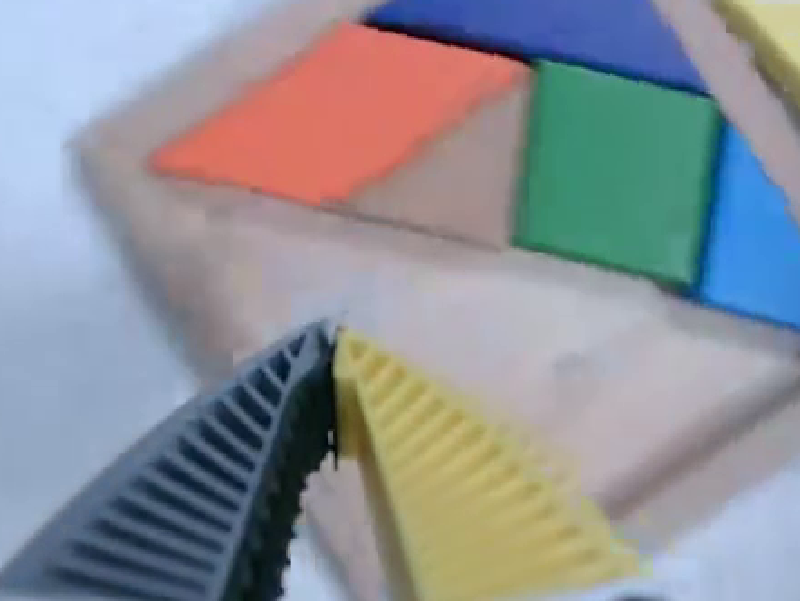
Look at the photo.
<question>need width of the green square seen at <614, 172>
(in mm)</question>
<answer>37</answer>
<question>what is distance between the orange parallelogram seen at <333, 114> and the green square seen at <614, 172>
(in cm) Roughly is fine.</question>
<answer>5</answer>
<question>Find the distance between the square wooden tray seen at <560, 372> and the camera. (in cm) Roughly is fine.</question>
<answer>16</answer>
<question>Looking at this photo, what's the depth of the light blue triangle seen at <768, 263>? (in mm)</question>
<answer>155</answer>
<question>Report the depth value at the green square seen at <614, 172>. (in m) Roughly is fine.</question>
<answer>0.15</answer>
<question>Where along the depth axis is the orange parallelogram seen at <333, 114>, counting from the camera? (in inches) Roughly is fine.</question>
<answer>6</answer>
